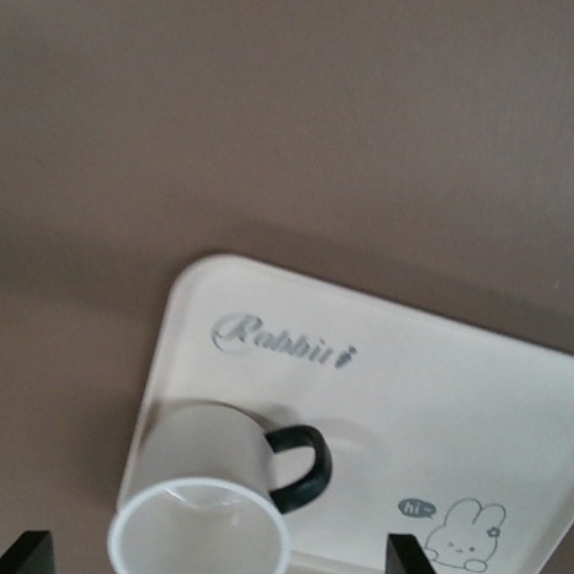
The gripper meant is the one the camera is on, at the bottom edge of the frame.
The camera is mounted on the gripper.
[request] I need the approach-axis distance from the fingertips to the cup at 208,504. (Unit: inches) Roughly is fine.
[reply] 9 inches
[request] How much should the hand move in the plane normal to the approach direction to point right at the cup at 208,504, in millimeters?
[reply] left 22 millimeters and down 66 millimeters
